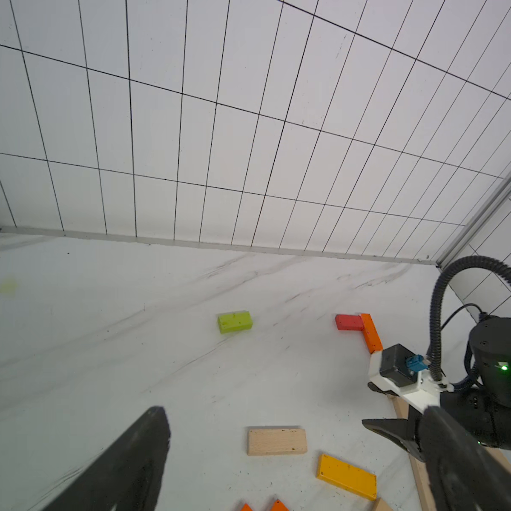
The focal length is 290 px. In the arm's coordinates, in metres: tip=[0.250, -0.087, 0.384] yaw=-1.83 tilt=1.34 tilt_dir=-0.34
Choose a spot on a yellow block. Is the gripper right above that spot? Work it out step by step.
Yellow block: pixel (349, 477)
Where the gripper would land: below the picture
Gap right in the picture ≈ 0.214 m
Gap up in the picture ≈ 0.082 m
Picture right, in the arm's axes = (cos(yaw), sin(yaw)) = (cos(-1.83), sin(-1.83)) = (-0.256, -0.967)
Picture up, in the arm's axes = (-sin(yaw), cos(yaw)) = (0.967, -0.256)
Move = gap right × picture right + gap up × picture up = 0.214 × (-0.256, -0.967) + 0.082 × (0.967, -0.256) = (0.025, -0.228) m
New position = tip + move = (0.250, -0.087) + (0.025, -0.228) = (0.275, -0.315) m
Distance to move = √(0.025² + (-0.228)²) = 0.229 m
Lined up (within 0.02 m)? 0.229 ≥ 0.02, so no
